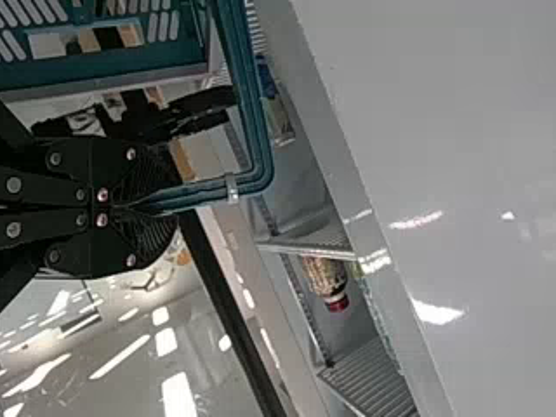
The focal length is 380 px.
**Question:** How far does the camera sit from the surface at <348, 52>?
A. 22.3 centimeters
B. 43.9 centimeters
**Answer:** A. 22.3 centimeters

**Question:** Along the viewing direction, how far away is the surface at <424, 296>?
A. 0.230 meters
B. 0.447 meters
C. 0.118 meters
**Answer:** A. 0.230 meters

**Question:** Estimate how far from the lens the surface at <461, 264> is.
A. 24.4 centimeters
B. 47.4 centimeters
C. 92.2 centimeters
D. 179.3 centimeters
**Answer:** A. 24.4 centimeters

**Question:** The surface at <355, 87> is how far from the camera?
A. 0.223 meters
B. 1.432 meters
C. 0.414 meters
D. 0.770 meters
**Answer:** A. 0.223 meters

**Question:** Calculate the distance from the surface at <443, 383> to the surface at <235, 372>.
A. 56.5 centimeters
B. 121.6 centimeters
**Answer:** A. 56.5 centimeters

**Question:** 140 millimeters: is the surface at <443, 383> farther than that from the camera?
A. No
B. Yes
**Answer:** B. Yes

